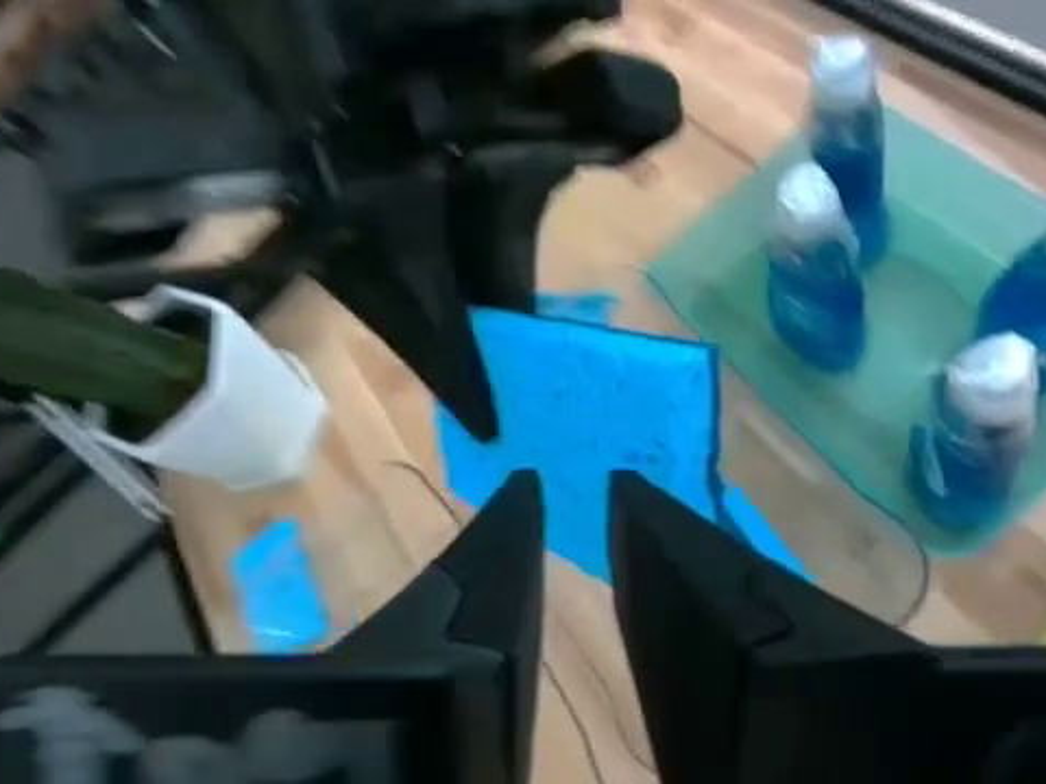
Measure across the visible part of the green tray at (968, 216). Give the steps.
Actual span ≈ 21.4 cm
Edge pixels: (805, 435), (1045, 201)
Span in pixels = √((1045 − 805)² + (435 − 201)²) = 335 px
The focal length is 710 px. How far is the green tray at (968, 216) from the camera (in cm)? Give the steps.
Distance = focal length × actual span / span in pixels = 710 × 21.4 / 335 = 45.4 cm
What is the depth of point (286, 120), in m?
0.18
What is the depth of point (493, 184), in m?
0.20
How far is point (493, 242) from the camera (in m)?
0.21
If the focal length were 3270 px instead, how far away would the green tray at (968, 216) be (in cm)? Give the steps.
Distance = focal length × actual span / span in pixels = 3270 × 21.4 / 335 = 208.9 cm
